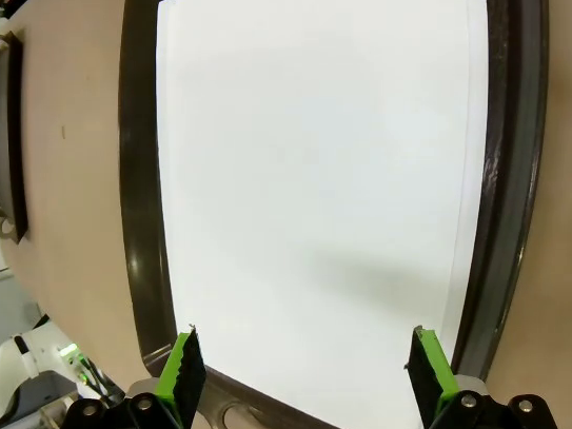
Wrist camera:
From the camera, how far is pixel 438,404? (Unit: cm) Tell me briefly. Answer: The camera is separated from pixel 438,404 by 9.2 centimeters.
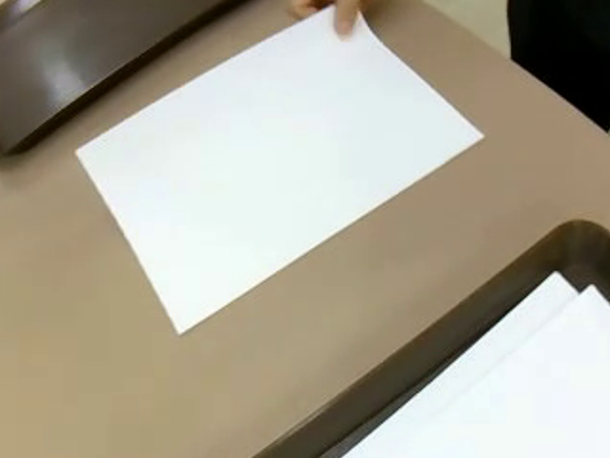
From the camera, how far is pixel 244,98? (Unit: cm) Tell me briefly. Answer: The camera is separated from pixel 244,98 by 64.6 centimeters.
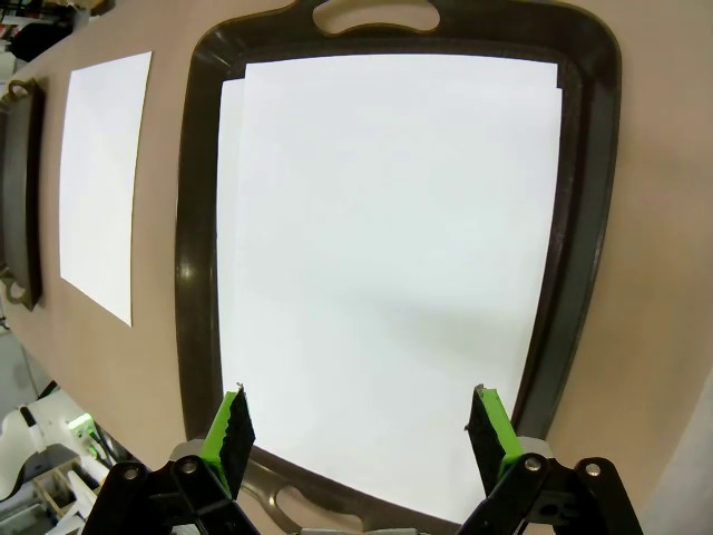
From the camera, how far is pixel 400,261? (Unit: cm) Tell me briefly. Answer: The camera is separated from pixel 400,261 by 24.4 centimeters.
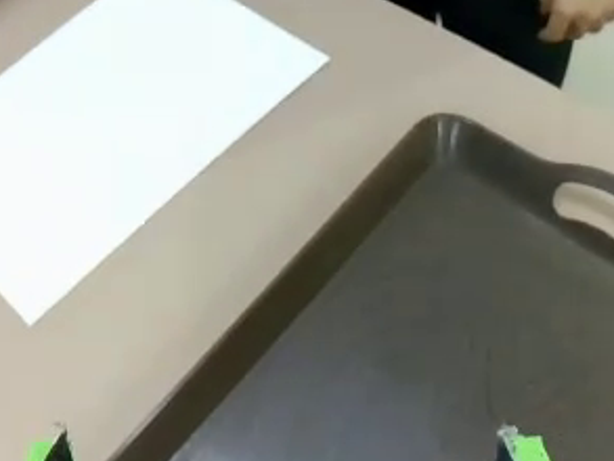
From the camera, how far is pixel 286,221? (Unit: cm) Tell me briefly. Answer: The camera is separated from pixel 286,221 by 50.5 centimeters.
